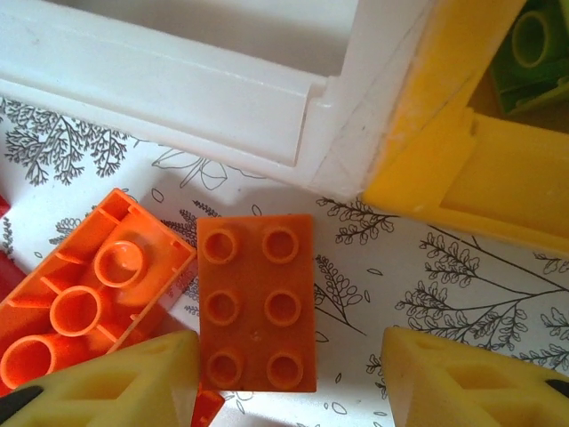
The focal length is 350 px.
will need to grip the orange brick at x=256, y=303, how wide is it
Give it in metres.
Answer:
Just about 0.031 metres.
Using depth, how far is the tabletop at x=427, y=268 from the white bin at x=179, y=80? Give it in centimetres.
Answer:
Roughly 8.7 centimetres in a straight line.
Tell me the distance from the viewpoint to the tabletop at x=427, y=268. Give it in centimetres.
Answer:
The depth is 10.7 centimetres.
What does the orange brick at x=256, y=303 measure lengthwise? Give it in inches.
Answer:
Estimated 1.8 inches.
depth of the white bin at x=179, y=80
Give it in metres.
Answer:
It's 0.075 metres away.
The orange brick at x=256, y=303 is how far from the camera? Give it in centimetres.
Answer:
Depth: 9.2 centimetres.
